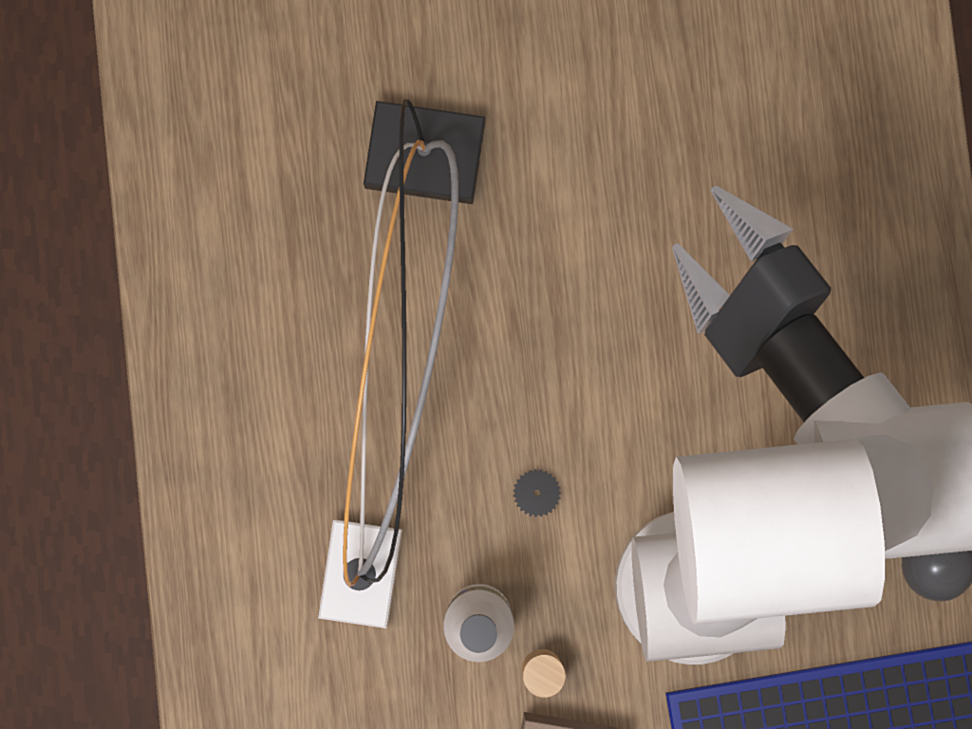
Say the depth of the gear located at <531, 499>. Give it in feet. A rough figure will do. Say it as you would aloud.
Six feet.
Say the depth of the cylinder located at <543, 673>. Give it in feet. A rough figure will do. Say it as you would aloud.
Six feet.
Say the depth of the spot at pixel <926, 690>. Give it in feet. A rough figure will do. Say it as you would aloud.
Six feet.
Say the depth of the ball located at <939, 574>. Give it in feet. A rough figure will do. Say it as you would aloud.
Six feet.
Say the depth of the bottle located at <478, 623>. Give it in feet. A rough figure will do. Say it as you would aloud.
Five feet.
Say the depth of the spot at pixel <739, 445>. Give it in feet. A rough figure will do. Say it as you would aloud.
Six feet.
What's the camera depth reading for the spot at pixel <880, 687>? Give it in feet. A rough figure will do. Say it as you would aloud.
Six feet.
